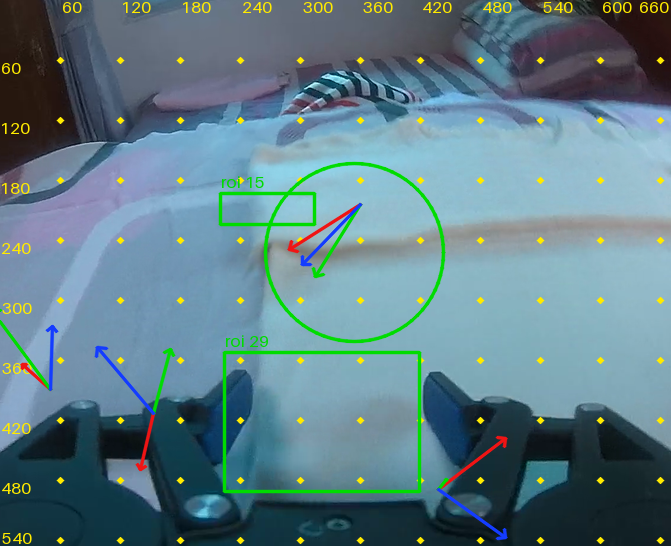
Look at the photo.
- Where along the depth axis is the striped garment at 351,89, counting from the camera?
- 84.5 centimetres.
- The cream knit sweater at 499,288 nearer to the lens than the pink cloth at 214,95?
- Yes.
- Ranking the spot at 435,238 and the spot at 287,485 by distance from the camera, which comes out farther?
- The spot at 435,238.
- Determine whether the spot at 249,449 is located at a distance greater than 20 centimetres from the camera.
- No.
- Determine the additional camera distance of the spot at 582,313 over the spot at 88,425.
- 10.5 centimetres.
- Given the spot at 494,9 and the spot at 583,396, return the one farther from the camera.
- The spot at 494,9.
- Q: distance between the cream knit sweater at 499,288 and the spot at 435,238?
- 5.2 centimetres.
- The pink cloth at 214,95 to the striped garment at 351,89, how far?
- 82.1 centimetres.
